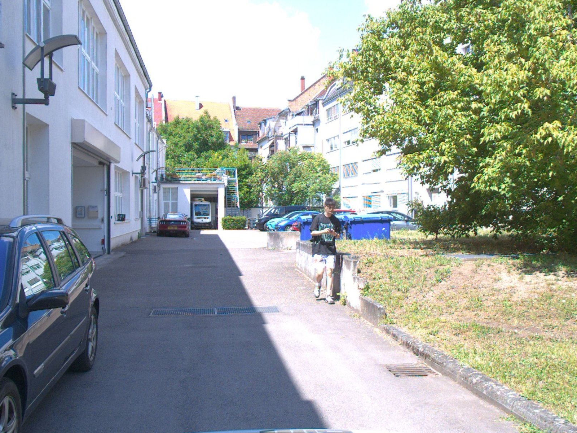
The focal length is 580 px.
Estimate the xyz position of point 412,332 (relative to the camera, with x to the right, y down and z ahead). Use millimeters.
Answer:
(1568, 1400, 7413)

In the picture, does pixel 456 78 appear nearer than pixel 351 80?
Yes

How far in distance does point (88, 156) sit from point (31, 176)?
4.44 m

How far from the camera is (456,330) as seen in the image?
7128 millimetres

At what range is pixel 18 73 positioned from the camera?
400 inches

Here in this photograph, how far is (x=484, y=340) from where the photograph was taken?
6587 mm

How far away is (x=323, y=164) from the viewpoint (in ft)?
192

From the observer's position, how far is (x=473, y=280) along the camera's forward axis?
866 cm

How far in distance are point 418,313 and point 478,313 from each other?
80 cm

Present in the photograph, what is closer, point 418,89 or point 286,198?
point 418,89

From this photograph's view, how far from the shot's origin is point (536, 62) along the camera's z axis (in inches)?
301

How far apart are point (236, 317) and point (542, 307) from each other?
4384mm

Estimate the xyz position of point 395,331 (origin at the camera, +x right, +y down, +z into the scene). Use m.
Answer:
(1.38, 1.42, 7.58)

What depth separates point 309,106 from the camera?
2704 inches

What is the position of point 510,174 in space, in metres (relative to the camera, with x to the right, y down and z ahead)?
(3.42, -0.62, 9.04)

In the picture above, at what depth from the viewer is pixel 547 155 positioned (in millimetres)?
8917

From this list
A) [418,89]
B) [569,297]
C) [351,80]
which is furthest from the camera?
[351,80]

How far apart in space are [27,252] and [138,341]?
3.18 meters

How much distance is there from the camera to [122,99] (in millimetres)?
25962

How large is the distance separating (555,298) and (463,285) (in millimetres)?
1296

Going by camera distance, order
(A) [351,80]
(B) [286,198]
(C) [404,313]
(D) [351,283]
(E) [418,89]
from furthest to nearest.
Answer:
(B) [286,198]
(A) [351,80]
(E) [418,89]
(D) [351,283]
(C) [404,313]

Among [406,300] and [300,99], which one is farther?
[300,99]

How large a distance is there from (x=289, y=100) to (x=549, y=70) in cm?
7078
